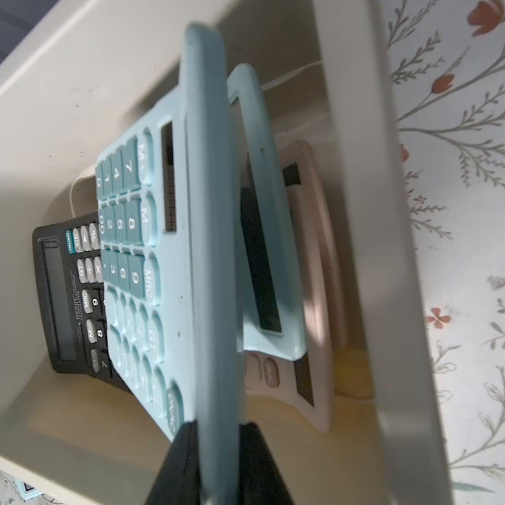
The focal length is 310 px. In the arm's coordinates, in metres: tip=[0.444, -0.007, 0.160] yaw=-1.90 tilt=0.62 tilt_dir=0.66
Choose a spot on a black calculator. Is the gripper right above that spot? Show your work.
Black calculator: at (67, 242)
Where the gripper would land: (301, 348)
Offset right in the picture ≈ -0.185 m
Offset up in the picture ≈ 0.044 m
Picture right, in the arm's axes = (cos(yaw), sin(yaw)) = (cos(-1.90), sin(-1.90)) = (-0.323, -0.946)
Picture up, in the arm's axes = (-sin(yaw), cos(yaw)) = (0.946, -0.323)
Move = offset right * picture right + offset up * picture up = -0.185 * (-0.323, -0.946) + 0.044 * (0.946, -0.323) = (0.101, 0.161) m
Target = tip + move = (0.444, -0.007) + (0.101, 0.161) = (0.545, 0.154) m
Distance to move = sqrt(0.101^2 + 0.161^2) = 0.190 m
Lined up (within 0.02 m)? 0.190 >= 0.02, so no
